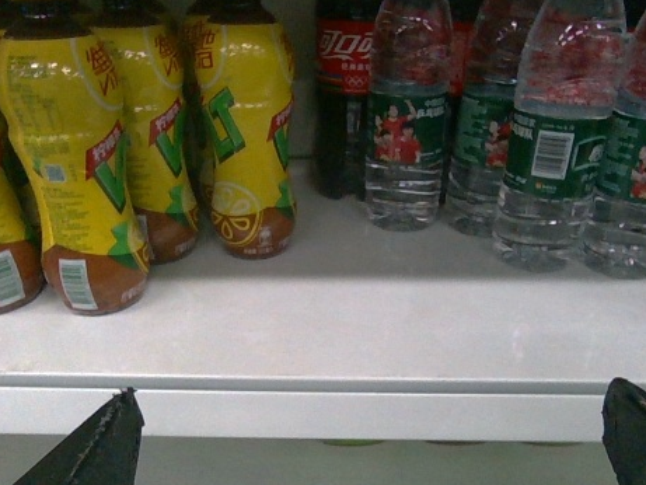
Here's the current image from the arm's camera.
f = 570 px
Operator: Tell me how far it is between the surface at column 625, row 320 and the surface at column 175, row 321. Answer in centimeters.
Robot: 29.5 centimeters
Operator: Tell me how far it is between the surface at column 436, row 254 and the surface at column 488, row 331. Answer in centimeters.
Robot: 10.6 centimeters
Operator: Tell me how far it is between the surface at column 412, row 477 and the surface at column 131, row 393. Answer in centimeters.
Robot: 51.3 centimeters
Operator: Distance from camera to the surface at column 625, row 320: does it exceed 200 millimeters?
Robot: yes
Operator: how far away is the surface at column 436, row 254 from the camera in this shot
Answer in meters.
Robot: 0.452 meters
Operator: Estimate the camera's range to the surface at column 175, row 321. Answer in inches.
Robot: 14.4 inches
